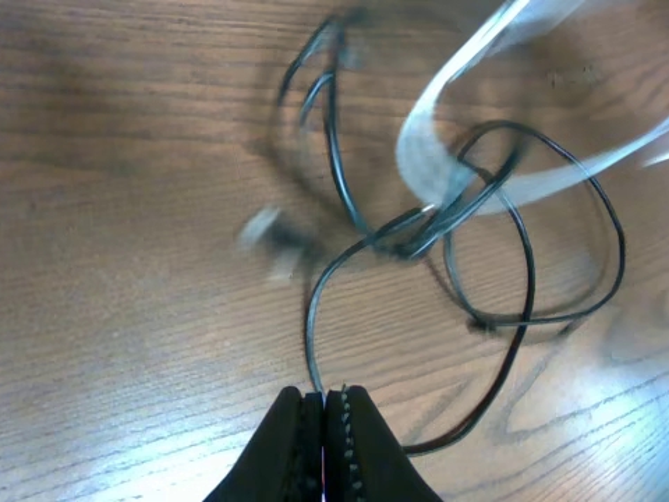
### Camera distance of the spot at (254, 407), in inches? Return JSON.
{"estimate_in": 10.2}

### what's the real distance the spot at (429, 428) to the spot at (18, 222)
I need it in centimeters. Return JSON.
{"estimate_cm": 27.6}

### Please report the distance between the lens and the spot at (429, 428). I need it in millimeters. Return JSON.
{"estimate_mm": 310}

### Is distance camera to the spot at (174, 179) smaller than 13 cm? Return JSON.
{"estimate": false}

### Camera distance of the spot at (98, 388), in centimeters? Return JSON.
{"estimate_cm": 22.6}

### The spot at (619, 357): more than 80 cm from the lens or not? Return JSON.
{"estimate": false}

